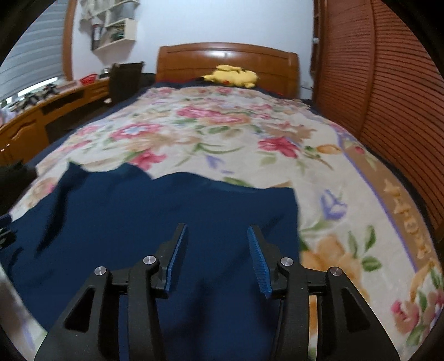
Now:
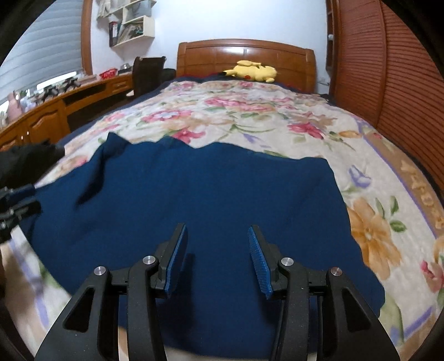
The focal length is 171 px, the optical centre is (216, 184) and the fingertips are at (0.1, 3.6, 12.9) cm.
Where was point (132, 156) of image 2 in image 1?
[91, 187]
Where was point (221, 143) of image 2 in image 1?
[177, 173]
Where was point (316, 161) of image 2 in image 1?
[280, 193]
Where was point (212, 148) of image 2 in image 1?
[166, 181]
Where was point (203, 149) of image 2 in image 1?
[158, 181]
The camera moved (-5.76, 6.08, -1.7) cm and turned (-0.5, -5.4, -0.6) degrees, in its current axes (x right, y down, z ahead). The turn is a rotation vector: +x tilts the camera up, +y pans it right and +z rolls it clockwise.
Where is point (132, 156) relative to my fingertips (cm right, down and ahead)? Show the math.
In image 1: (91, 187)
Lens distortion: too large to triangulate
Depth by eye ~ 30.4 cm
Right of the camera ~ -16.7 cm
Down from the camera ~ -5.4 cm
From the fingertips = (right, down, depth) - fingertips = (-16.7, -5.4, 30.4) - (0.1, 3.6, 12.9) = (-16.8, -9.0, 17.5) cm
Between the fingers? no
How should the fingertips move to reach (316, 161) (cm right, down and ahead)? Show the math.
In image 1: (280, 193)
Lens distortion: too large to triangulate
Depth by eye ~ 28.4 cm
Right of the camera ~ 18.9 cm
Down from the camera ~ -4.3 cm
From the fingertips = (right, down, depth) - fingertips = (18.9, -4.3, 28.4) - (0.1, 3.6, 12.9) = (18.8, -7.9, 15.5) cm
Between the fingers? no
